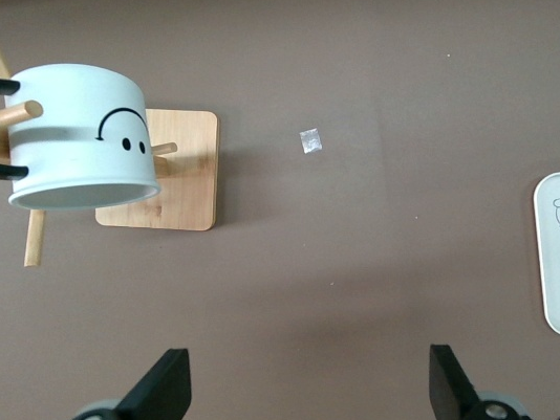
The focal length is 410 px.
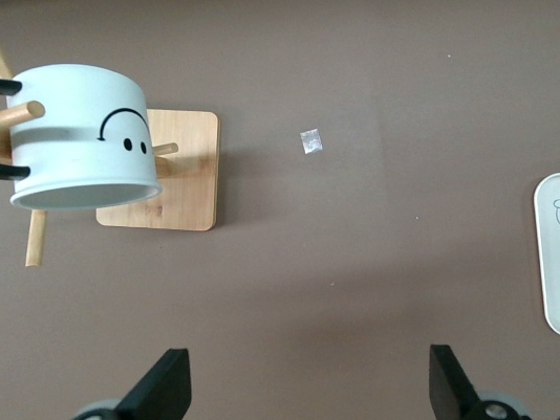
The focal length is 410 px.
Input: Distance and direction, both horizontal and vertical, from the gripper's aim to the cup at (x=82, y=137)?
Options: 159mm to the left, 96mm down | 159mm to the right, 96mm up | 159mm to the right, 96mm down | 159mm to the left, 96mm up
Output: 159mm to the left, 96mm up
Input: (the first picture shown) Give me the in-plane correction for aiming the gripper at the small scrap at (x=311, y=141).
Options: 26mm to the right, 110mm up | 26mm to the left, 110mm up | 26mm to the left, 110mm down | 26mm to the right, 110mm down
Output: 26mm to the left, 110mm up
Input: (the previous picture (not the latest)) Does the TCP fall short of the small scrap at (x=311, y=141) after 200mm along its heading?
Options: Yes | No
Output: Yes
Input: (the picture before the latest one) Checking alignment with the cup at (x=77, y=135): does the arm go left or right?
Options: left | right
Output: left
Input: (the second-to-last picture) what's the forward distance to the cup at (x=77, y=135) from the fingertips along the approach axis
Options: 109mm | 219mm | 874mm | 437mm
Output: 109mm
